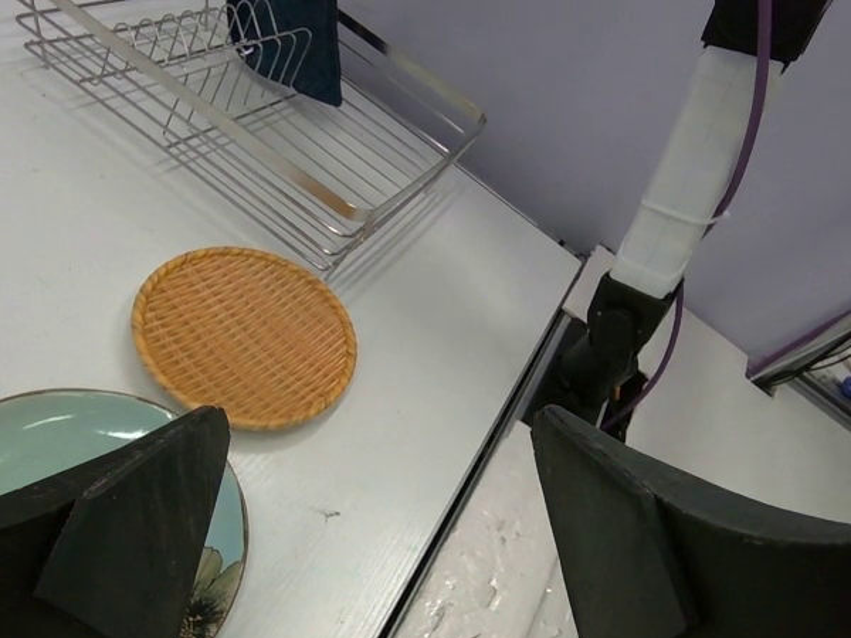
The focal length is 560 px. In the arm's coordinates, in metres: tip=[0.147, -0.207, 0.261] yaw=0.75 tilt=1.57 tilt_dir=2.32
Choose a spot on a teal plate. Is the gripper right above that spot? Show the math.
Teal plate: at (17, 440)
Spot straight below the gripper: (227, 615)
Offset right in the picture ≈ -0.142 m
Offset up in the picture ≈ 0.088 m
Picture right, in the arm's axes = (cos(yaw), sin(yaw)) = (cos(0.75), sin(0.75)) = (0.732, 0.682)
Picture up, in the arm's axes = (-sin(yaw), cos(yaw)) = (-0.682, 0.732)
Move = offset right × picture right + offset up × picture up = -0.142 × (0.732, 0.682) + 0.088 × (-0.682, 0.732) = (-0.164, -0.032) m
Target = tip + move = (0.147, -0.207) + (-0.164, -0.032) = (-0.017, -0.239) m
Distance to move = √((-0.164)² + (-0.032)²) = 0.167 m
Lined up (within 0.02 m)? 0.167 ≥ 0.02, so no
